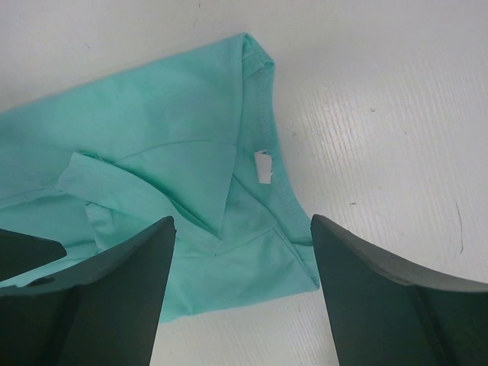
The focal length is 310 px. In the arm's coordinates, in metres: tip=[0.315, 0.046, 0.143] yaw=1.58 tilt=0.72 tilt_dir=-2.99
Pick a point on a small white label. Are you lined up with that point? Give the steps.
Small white label: at (263, 159)
Spot straight below the gripper: (259, 180)
Offset right in the image ≈ 0.004 m
Offset up in the image ≈ 0.019 m
Image right, in the arm's axes = (cos(yaw), sin(yaw)) = (cos(1.58), sin(1.58)) = (-0.009, 1.000)
Image up, in the arm's axes = (-sin(yaw), cos(yaw)) = (-1.000, -0.009)
Move = offset right × image right + offset up × image up = 0.004 × (-0.009, 1.000) + 0.019 × (-1.000, -0.009) = (-0.019, 0.004) m
Goal = tip + move = (0.315, 0.046) + (-0.019, 0.004) = (0.296, 0.050) m
Length of the move = √((-0.019)² + 0.004²) = 0.019 m
Lined up (within 0.02 m)? 0.019 < 0.02, so yes
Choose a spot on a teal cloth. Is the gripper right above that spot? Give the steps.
Teal cloth: at (153, 141)
Spot straight below the gripper: (259, 180)
Offset right in the image ≈ -0.100 m
Offset up in the image ≈ 0.036 m
Image right, in the arm's axes = (cos(yaw), sin(yaw)) = (cos(1.58), sin(1.58)) = (-0.009, 1.000)
Image up, in the arm's axes = (-sin(yaw), cos(yaw)) = (-1.000, -0.009)
Move = offset right × image right + offset up × image up = -0.100 × (-0.009, 1.000) + 0.036 × (-1.000, -0.009) = (-0.035, -0.100) m
Goal = tip + move = (0.315, 0.046) + (-0.035, -0.100) = (0.280, -0.054) m
Length of the move = √((-0.035)² + (-0.100)²) = 0.106 m
Lined up (within 0.02 m)? 0.106 ≥ 0.02, so no
